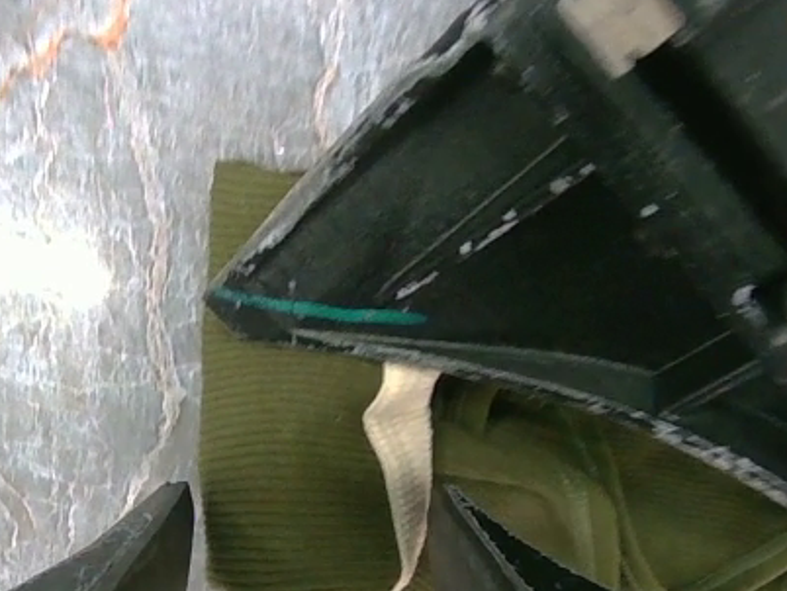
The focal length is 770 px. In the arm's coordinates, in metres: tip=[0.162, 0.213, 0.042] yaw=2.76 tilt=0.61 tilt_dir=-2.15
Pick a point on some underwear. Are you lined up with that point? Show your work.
Underwear: at (275, 415)
Spot straight below the gripper: (303, 486)
Gap right in the image ≈ -0.005 m
Gap up in the image ≈ 0.013 m
Image right, in the arm's axes = (cos(yaw), sin(yaw)) = (cos(2.76), sin(2.76)) = (-0.928, 0.372)
Image up, in the arm's axes = (-sin(yaw), cos(yaw)) = (-0.372, -0.928)
Move = gap right * image right + gap up * image up = -0.005 * (-0.928, 0.372) + 0.013 * (-0.372, -0.928) = (0.000, -0.014) m
Target = tip + move = (0.162, 0.213) + (0.000, -0.014) = (0.162, 0.199) m
Distance to move = sqrt(0.000^2 + (-0.014)^2) = 0.014 m
Lined up (within 0.02 m)? 0.014 < 0.02, so yes
